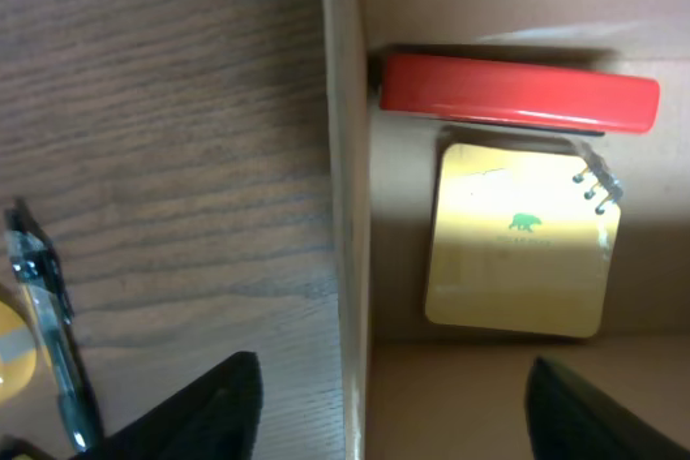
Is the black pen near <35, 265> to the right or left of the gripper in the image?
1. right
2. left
2
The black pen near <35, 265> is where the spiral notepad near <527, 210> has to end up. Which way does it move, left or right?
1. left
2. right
1
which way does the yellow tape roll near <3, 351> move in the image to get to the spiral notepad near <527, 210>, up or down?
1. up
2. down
1
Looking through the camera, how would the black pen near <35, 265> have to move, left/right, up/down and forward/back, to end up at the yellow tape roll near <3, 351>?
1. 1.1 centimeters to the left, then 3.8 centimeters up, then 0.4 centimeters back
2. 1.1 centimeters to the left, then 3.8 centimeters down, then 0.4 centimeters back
2
